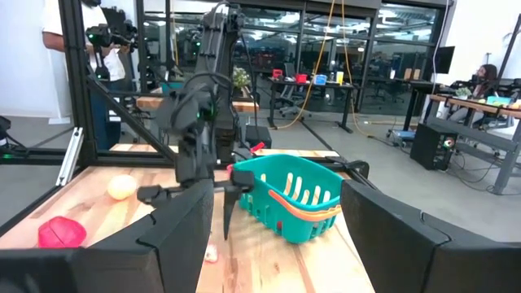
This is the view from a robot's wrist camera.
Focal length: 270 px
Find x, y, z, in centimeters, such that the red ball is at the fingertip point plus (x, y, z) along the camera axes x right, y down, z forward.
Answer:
[-30.1, 11.0, 27.3]
